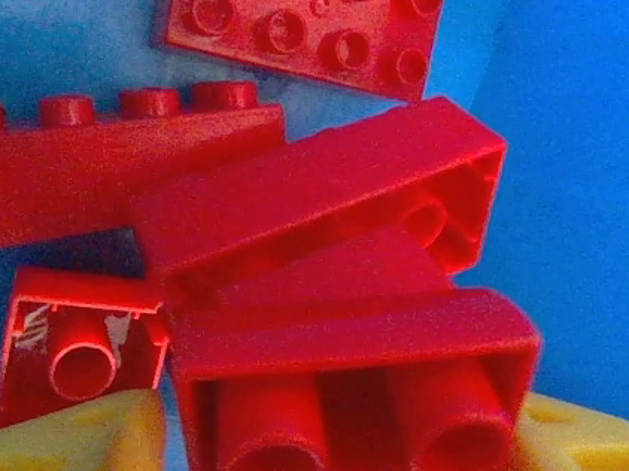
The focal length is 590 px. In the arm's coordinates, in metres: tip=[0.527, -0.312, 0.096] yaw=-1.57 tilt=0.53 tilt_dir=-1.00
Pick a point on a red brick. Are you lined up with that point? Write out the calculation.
Red brick: at (345, 364)
Spot straight below the gripper: (315, 420)
Offset right in the image: about -0.011 m (measured in the arm's xy plane; from this camera angle, the point appears right of the landing spot)
Offset up in the image: about 0.024 m
Image right, in the arm's axes = (cos(yaw), sin(yaw)) = (cos(-1.57), sin(-1.57)) = (0.001, -1.000)
Image up, in the arm's axes = (-sin(yaw), cos(yaw)) = (1.000, 0.001)
Move = offset right * image right + offset up * image up = -0.011 * (0.001, -1.000) + 0.024 * (1.000, 0.001) = (0.024, 0.011) m
Goal = tip + move = (0.527, -0.312) + (0.024, 0.011) = (0.551, -0.301) m
Length of the move = sqrt(0.024^2 + 0.011^2) = 0.026 m
Lined up (within 0.02 m)? 0.026 >= 0.02, so no
